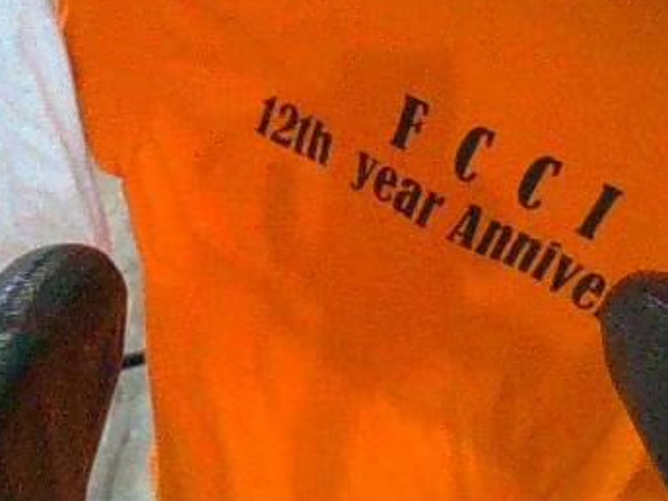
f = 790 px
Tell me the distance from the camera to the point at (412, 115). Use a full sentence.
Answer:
Looking through the camera, the point at (412, 115) is about 33.2 cm away.
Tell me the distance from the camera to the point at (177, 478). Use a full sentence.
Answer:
Looking through the camera, the point at (177, 478) is about 59.3 cm away.
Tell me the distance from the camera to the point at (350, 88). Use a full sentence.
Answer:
Looking through the camera, the point at (350, 88) is about 34.5 cm away.
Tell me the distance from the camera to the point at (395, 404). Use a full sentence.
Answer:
Looking through the camera, the point at (395, 404) is about 41.9 cm away.
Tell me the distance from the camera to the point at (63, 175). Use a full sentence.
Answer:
Looking through the camera, the point at (63, 175) is about 40.3 cm away.
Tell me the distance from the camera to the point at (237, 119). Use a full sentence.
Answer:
Looking through the camera, the point at (237, 119) is about 39.6 cm away.
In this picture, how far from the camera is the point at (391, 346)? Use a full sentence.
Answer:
The estimated depth of the point at (391, 346) from the camera is 40.1 cm.
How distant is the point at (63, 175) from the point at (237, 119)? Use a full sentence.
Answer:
The 3D distance between the point at (237, 119) and the point at (63, 175) comes to 9.6 cm.
